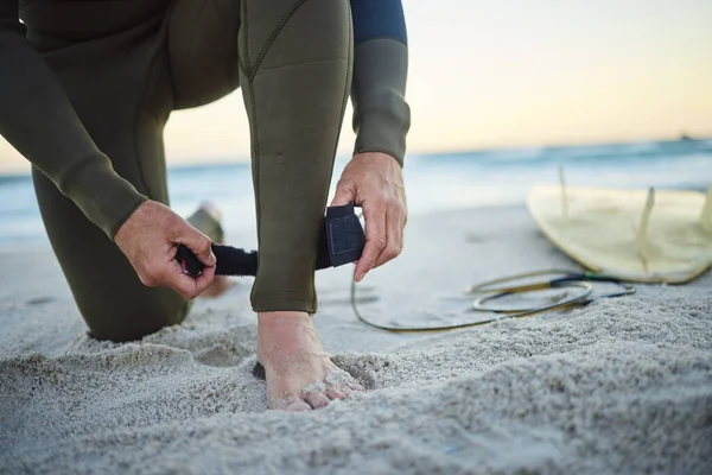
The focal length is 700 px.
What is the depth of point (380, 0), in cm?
105.7
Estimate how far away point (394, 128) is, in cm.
99.8
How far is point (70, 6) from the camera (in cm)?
114.8
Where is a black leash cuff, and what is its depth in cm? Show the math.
Pixel: (328, 253)
Edge pixels: (183, 267), (363, 234)
Size in the image = √((363 − 183)² + (267 − 234)²) = 183 px
Real size ≈ 24.0 cm
Depth = focal length × real size / size in the image = 700 × 24.0 / 183 = 91.8 cm
